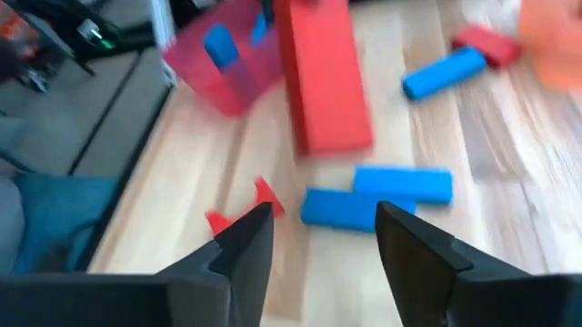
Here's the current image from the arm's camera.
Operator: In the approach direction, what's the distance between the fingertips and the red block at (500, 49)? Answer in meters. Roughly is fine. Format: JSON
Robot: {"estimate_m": 0.21}
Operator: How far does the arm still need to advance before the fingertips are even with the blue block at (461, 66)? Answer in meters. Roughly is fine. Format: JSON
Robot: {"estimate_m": 0.20}
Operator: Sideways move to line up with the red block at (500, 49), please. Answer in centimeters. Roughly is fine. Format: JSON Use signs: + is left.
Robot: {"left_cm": -19}
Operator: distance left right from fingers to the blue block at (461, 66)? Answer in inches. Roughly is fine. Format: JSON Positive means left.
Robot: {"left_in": -6}
